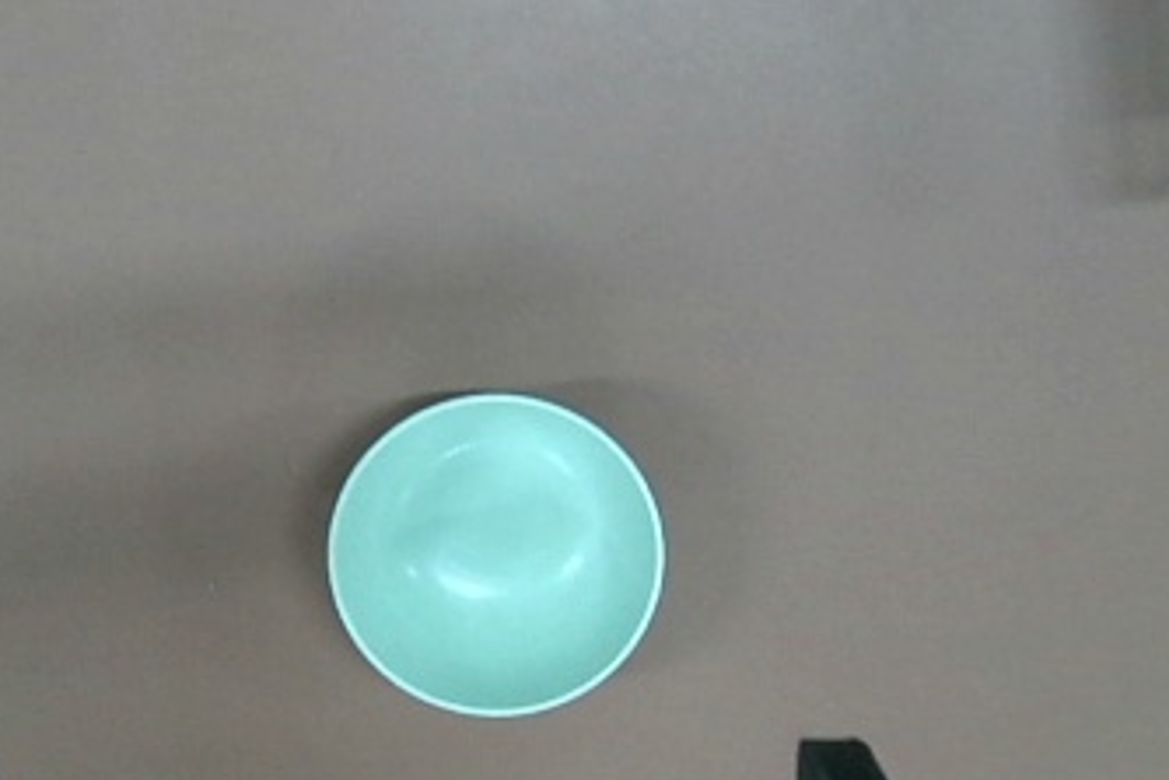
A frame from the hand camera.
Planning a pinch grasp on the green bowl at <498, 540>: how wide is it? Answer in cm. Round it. About 14 cm
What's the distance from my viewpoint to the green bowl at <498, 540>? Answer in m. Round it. About 0.59 m
